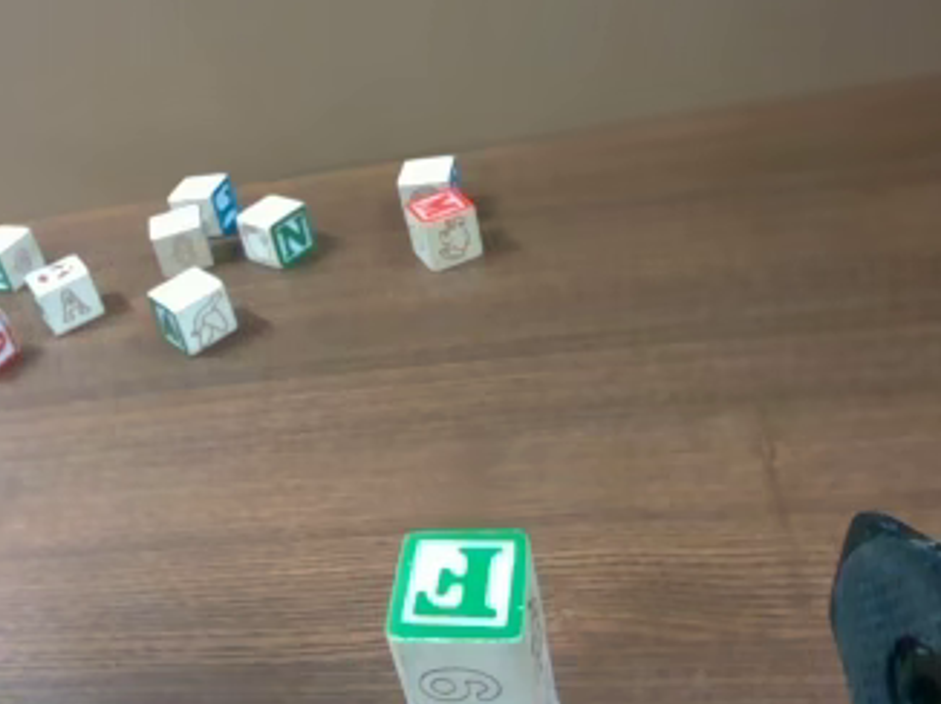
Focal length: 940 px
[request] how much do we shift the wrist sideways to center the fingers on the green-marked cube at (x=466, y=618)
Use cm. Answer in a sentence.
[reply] The left/right gap between the gripper fingers and the green-marked cube at (x=466, y=618) measures 1.7 centimetres to the right.
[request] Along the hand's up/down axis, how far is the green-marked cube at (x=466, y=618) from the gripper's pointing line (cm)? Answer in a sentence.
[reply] In the gripper's frame, the green-marked cube at (x=466, y=618) sits relative to its pointing line, up or down, at 8.9 centimetres down.
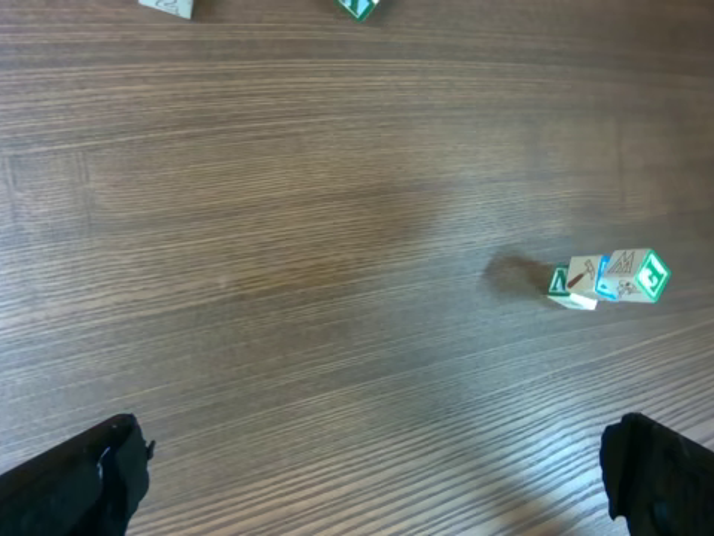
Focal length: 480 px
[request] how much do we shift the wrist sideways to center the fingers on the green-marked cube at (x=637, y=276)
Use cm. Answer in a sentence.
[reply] The left/right gap between the gripper fingers and the green-marked cube at (x=637, y=276) measures 18.0 centimetres to the right.
